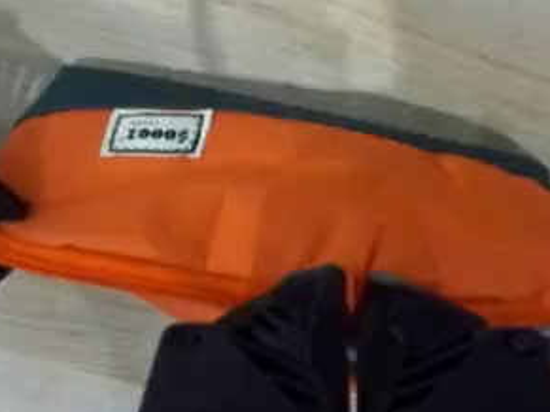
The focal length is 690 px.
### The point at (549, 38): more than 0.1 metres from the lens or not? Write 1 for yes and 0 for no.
1

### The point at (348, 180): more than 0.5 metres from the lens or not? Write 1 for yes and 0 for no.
0

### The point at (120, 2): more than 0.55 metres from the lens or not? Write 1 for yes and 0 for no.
0

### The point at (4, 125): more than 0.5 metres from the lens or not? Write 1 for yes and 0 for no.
0

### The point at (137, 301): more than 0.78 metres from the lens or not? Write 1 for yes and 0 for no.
0

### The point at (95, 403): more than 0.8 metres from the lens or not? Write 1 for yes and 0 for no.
0

